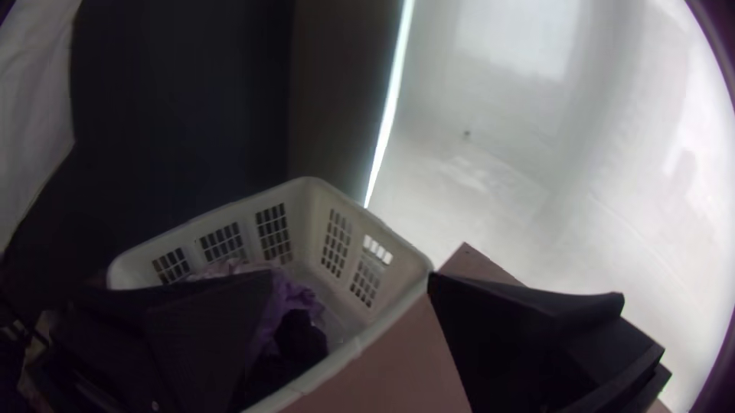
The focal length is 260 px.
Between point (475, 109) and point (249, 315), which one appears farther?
point (475, 109)

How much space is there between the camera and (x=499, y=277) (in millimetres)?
477

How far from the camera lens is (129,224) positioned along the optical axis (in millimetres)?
565

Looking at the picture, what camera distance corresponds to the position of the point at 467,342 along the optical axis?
7.5 cm

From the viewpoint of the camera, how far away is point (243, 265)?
623 millimetres

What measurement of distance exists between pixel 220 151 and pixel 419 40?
64.8 centimetres

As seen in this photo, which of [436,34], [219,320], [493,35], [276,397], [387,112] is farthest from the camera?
[387,112]

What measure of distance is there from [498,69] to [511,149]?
18.8 centimetres

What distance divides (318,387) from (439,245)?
575 millimetres

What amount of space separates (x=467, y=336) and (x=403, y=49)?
719mm

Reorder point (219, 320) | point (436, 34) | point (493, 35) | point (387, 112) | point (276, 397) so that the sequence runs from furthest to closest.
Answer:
point (387, 112) > point (436, 34) > point (493, 35) > point (276, 397) > point (219, 320)

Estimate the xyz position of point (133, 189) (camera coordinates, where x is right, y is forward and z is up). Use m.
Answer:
(-0.592, 0.547, 0.061)

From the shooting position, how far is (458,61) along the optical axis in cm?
51.7

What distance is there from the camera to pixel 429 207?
739 mm

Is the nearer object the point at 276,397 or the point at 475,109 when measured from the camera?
the point at 276,397

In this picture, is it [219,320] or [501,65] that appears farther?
[501,65]

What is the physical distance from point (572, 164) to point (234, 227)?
2.548 feet

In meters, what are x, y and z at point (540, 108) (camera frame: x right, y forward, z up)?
(0.413, 0.425, 0.222)

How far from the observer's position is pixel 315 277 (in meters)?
0.711

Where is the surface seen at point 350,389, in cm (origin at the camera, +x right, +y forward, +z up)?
(0.2, 29.3, -23.6)

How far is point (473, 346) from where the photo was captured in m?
0.072

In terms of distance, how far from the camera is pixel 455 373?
0.316m

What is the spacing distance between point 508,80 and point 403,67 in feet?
0.938
